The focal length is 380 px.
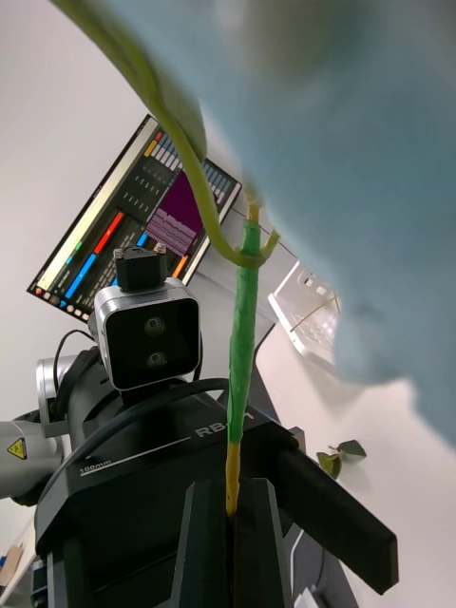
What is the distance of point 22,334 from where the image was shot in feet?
6.635

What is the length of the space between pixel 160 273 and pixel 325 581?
1633 millimetres

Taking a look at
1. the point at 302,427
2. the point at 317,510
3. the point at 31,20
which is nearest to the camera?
the point at 317,510

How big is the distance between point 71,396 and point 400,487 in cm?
44.6

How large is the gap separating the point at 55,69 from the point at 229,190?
106.9 cm

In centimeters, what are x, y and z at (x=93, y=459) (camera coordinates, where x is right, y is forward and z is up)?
(-5.6, 16.0, -6.6)

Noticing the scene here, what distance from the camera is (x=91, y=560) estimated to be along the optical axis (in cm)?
14.4

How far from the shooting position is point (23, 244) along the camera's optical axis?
77.11 inches

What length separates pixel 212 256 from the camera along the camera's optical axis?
2268mm

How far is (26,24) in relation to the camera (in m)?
1.827

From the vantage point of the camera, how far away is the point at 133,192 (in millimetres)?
1879

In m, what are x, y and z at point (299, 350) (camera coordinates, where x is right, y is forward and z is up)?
(0.130, 0.635, -0.076)

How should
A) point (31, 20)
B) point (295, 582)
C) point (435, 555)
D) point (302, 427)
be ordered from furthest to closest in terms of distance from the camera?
point (31, 20) > point (295, 582) > point (302, 427) > point (435, 555)

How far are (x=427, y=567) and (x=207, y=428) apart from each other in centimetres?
41.6

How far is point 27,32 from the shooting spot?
6.014 ft

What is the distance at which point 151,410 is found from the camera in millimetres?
171

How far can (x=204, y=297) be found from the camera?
7.804 ft

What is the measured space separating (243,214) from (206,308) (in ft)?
2.094

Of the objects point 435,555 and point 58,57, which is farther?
point 58,57

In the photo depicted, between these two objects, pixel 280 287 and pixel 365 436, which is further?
pixel 280 287

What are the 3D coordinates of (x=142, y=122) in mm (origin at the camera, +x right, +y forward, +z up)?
(-400, 1853, 915)

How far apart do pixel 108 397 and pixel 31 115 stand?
85.17 inches

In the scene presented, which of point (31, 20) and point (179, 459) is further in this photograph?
point (31, 20)
